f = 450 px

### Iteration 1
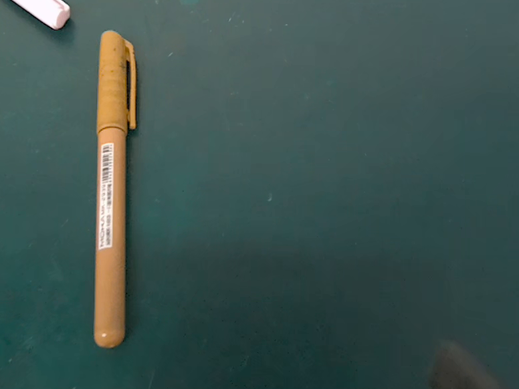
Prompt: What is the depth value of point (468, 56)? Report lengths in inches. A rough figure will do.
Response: ~9 inches


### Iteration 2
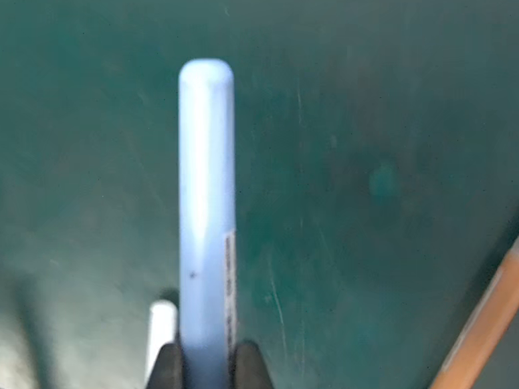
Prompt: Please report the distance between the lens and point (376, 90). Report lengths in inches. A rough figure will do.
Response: ~8 inches

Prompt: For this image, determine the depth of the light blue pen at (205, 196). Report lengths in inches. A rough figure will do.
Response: ~3 inches

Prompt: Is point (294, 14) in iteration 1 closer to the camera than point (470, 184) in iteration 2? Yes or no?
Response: no

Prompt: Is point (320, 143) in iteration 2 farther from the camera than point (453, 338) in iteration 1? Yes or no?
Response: yes

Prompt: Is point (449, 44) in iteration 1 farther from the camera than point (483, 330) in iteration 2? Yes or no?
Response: yes

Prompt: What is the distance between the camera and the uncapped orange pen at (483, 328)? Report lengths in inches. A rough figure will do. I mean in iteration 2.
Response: ~8 inches

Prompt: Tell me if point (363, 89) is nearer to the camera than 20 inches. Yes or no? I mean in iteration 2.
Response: yes

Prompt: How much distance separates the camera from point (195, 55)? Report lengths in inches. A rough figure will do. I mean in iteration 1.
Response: ~9 inches

